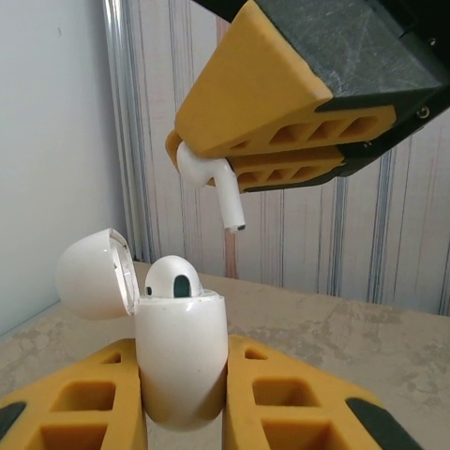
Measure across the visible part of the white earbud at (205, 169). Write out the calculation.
Real span ≈ 2.8 cm
Opposite edges: (181, 142), (243, 213)
Apparent span = √((243 − 181)² + (213 − 142)²) = 94 px
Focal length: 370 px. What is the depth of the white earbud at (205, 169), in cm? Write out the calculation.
Distance from the camera = focal length × real span / apparent span = 370 × 2.8 / 94 = 11.0 cm
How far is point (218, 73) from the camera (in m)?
0.100
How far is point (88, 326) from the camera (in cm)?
63.1
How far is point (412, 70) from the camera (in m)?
0.097
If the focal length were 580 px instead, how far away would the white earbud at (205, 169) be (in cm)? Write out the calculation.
Distance from the camera = focal length × real span / apparent span = 580 × 2.8 / 94 = 17.3 cm
